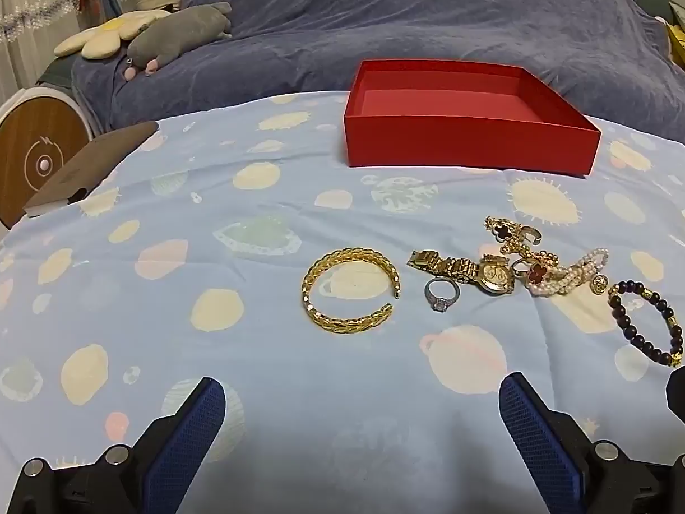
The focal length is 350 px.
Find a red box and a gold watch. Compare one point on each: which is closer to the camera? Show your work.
Red box: pixel (433, 132), depth ≈ 26.8 cm
Gold watch: pixel (491, 273), depth ≈ 20.0 cm
Depths: 20.0 < 26.8
Answer: gold watch
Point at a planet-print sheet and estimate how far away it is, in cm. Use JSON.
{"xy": [364, 493], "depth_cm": 12.8}
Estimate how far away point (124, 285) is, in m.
0.216
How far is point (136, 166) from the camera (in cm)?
35.1
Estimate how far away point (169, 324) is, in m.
0.191
